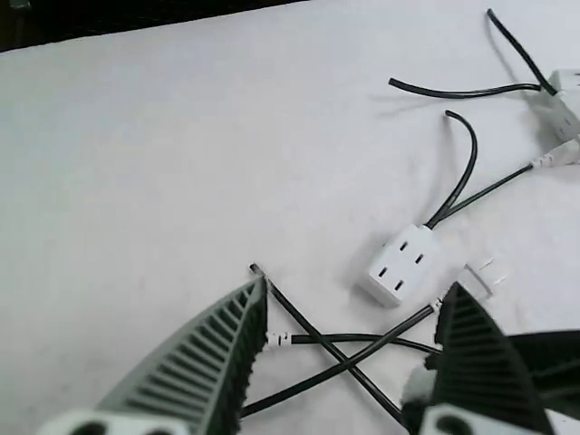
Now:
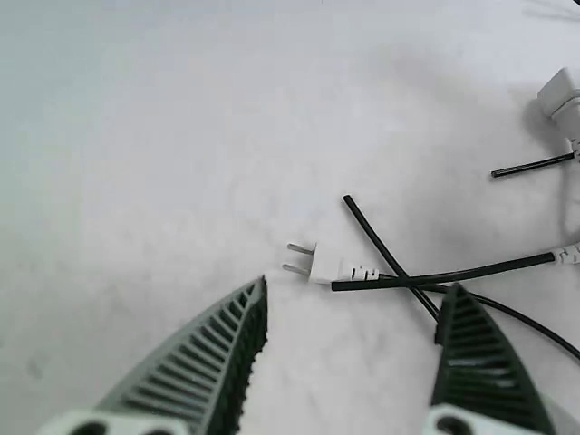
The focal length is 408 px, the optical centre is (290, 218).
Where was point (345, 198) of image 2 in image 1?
[252, 267]
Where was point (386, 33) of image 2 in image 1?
[270, 106]
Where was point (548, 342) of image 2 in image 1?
hidden
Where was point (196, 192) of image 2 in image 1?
[107, 292]
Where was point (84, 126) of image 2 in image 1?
out of view
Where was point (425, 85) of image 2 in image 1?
[311, 148]
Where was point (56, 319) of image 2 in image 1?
out of view
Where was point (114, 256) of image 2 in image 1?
[31, 376]
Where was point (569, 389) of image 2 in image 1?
hidden
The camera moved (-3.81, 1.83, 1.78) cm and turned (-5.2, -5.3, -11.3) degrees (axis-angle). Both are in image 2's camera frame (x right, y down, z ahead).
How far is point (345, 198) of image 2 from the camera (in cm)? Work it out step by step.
Match in image 1: (252, 267)
Lens distortion: small
Without the rotation = (252, 267) rotated by (5.2, 5.3, 11.3) degrees = (285, 225)
Disparity in x = 285 - 345 = -60 px
Pixels from centre = 285 - 290 = -5 px
Depth = (focal length * move right - pixels from centre * move ahead) / disparity = (408 * (-3.81) - (-5) * 1.78) / (-60) = (-1554.48 - (-8.9)) / (-60) = -1545.58 / (-60) = 25.8 cm
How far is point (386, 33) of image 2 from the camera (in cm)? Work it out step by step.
Match in image 1: (270, 106)
Lens distortion: small
Without the rotation = (270, 106) rotated by (5.2, 5.3, 11.3) degrees = (334, 67)
Disparity in x = 334 - 386 = -52 px
Pixels from centre = 334 - 290 = 44 px
Depth = (focal length * move right - pixels from centre * move ahead) / disparity = (408 * (-3.81) - 44 * 1.78) / (-52) = (-1554.48 - 78.32) / (-52) = -1632.8 / (-52) = 31.4 cm
